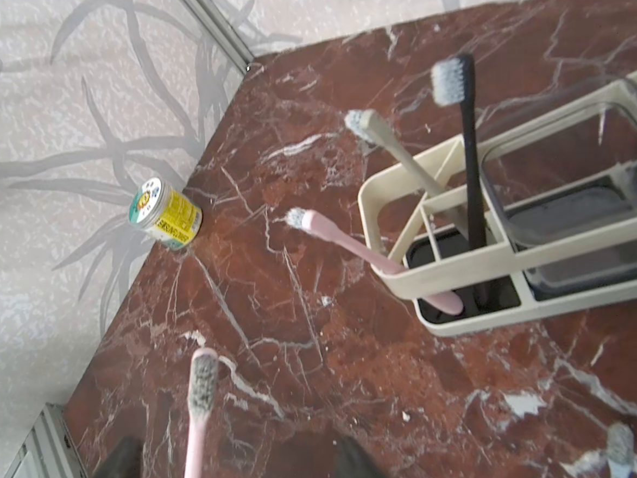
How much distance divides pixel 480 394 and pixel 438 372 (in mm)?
30

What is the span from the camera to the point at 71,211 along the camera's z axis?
54.6 cm

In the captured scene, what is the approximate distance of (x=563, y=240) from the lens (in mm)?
226

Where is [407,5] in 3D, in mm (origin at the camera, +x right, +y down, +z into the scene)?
(109, -287, 527)

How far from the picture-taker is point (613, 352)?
0.921ft

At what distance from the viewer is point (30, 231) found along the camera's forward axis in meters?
0.502

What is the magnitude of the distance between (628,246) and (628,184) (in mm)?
43

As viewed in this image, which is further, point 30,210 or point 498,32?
point 30,210

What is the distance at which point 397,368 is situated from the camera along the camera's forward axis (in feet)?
1.092

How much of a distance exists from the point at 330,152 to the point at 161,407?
14.82 inches

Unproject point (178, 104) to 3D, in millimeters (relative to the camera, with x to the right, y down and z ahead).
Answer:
(-269, -240, 659)

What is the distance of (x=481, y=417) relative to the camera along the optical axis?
0.293 metres

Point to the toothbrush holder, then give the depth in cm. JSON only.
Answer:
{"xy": [486, 320], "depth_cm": 30.4}

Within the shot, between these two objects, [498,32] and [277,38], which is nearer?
[498,32]

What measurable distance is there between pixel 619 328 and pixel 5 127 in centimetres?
70.1

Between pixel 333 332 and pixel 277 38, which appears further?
pixel 277 38

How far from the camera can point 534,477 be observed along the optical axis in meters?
0.268

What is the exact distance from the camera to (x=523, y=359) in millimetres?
299
